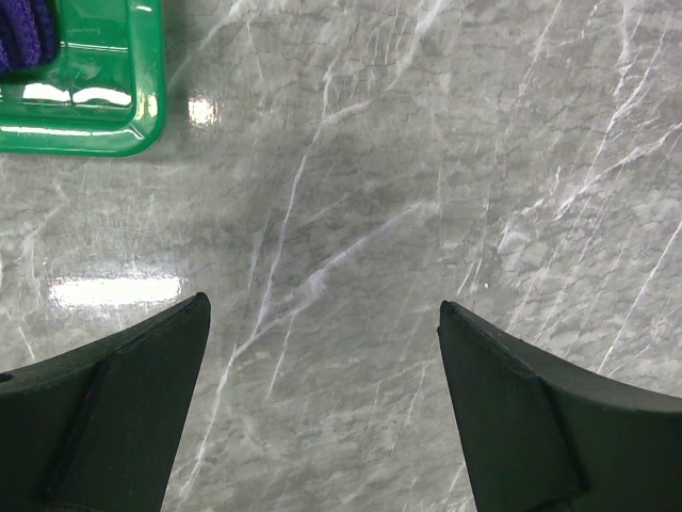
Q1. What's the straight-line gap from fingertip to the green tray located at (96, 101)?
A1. Close to 15.3 cm.

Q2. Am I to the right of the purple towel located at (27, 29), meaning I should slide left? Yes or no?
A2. Yes.

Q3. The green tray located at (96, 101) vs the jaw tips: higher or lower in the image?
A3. In the image, the green tray located at (96, 101) appears higher than the jaw tips.

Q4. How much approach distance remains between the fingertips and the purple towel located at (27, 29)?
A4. 10.3 cm more.

